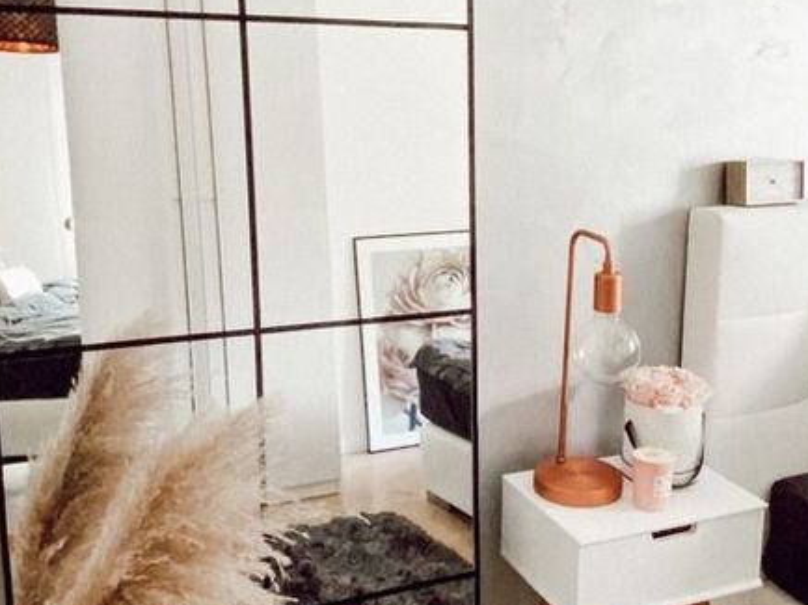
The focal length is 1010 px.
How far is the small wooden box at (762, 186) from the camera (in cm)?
204.1
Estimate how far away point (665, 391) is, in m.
1.84
